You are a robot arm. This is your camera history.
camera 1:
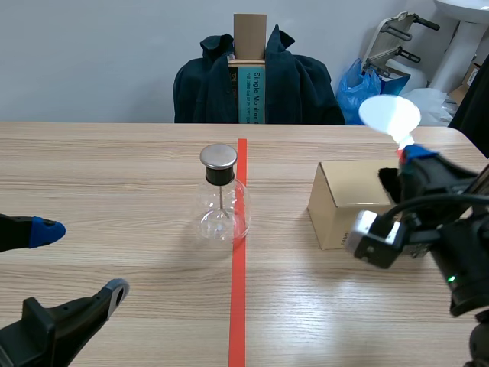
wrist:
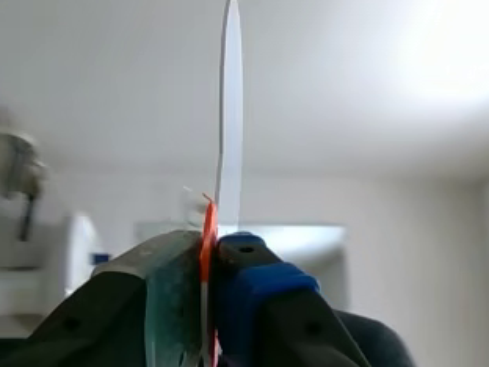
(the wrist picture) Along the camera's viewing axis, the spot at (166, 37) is 1.7 m out.
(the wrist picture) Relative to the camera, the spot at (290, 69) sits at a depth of 1.8 m.
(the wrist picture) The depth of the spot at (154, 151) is 2.3 m.
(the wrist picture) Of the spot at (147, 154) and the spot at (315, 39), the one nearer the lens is the spot at (315, 39).
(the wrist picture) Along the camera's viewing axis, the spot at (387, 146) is 2.3 m out.
